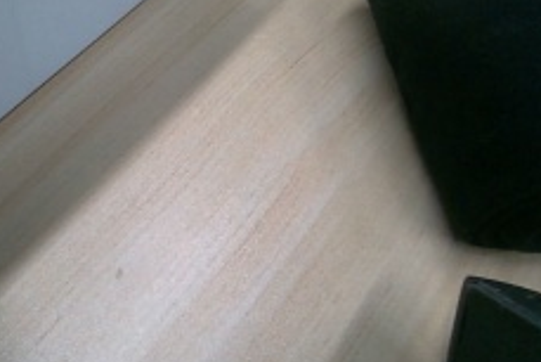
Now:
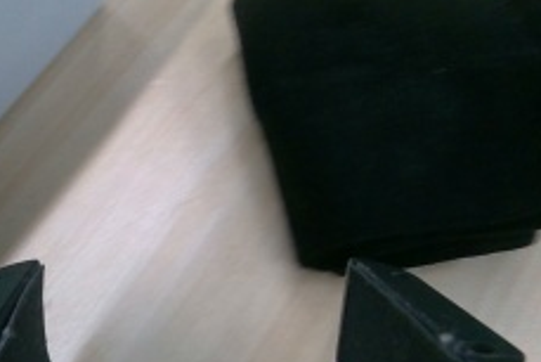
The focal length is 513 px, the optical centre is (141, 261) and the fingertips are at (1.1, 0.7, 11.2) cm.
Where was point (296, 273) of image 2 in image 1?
[450, 252]
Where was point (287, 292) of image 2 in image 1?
[440, 275]
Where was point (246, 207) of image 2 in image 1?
[377, 172]
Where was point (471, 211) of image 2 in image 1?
out of view
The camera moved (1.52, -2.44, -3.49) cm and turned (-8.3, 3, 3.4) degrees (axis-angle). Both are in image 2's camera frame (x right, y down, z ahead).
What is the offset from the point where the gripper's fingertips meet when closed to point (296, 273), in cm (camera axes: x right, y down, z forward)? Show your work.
In image 1: (450, 252)
Lens distortion: small
Without the rotation = (450, 252) rotated by (8.3, -3, -3.4) degrees = (416, 161)
Disparity in x = 416 - 296 = 120 px
Pixels from centre = 416 - 141 = 275 px
Depth = (focal length * move right - pixels from centre * move ahead) / disparity = (513 * 1.52 - 275 * (-3.49)) / 120 = (779.76 - (-959.75)) / 120 = 1739.51 / 120 = 14.5 cm
Right of the camera = (x - centre x) * depth / focal length = (296 - 141) * 14.5 / 513 = 4.4 cm
Down from the camera = (y - centre y) * depth / focal length = (273 - 261) * 14.5 / 513 = 0.3 cm
From the fingertips = (right, down, depth) - fingertips = (4.4, 0.3, 14.5) - (1.1, 0.7, 11.2) = (3.3, -0.4, 3.3) cm
Between the fingers? no
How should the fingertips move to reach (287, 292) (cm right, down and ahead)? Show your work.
In image 1: (440, 275)
Lens distortion: small
Without the rotation = (440, 275) rotated by (8.3, -3, -3.4) degrees = (406, 184)
Disparity in x = 406 - 287 = 119 px
Pixels from centre = 406 - 141 = 265 px
Depth = (focal length * move right - pixels from centre * move ahead) / disparity = (513 * 1.52 - 265 * (-3.49)) / 119 = (779.76 - (-924.85)) / 119 = 1704.61 / 119 = 14.3 cm
Right of the camera = (x - centre x) * depth / focal length = (287 - 141) * 14.3 / 513 = 4.1 cm
Down from the camera = (y - centre y) * depth / focal length = (292 - 261) * 14.3 / 513 = 0.9 cm
From the fingertips = (right, down, depth) - fingertips = (4.1, 0.9, 14.3) - (1.1, 0.7, 11.2) = (3.0, 0.2, 3.1) cm
Between the fingers? no
